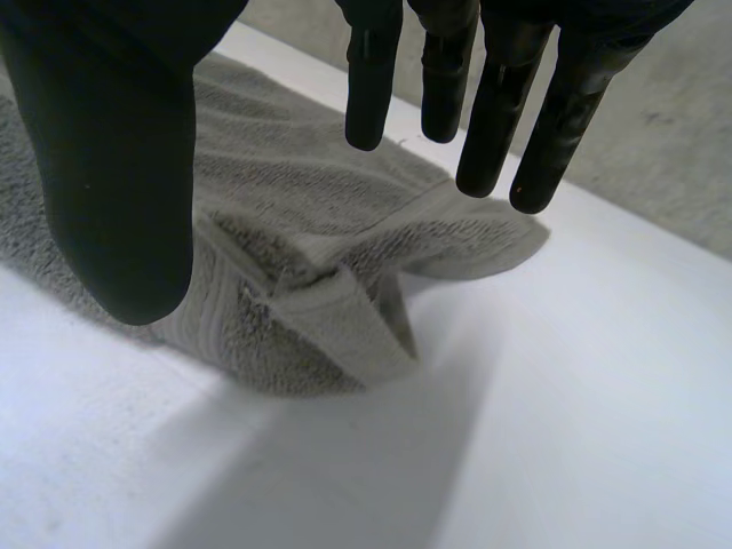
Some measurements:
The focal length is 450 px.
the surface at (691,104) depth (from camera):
500 mm
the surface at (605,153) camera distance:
557 mm
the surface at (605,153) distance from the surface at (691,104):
96 mm
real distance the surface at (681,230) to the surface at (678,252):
62 mm
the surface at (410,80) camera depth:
626 mm
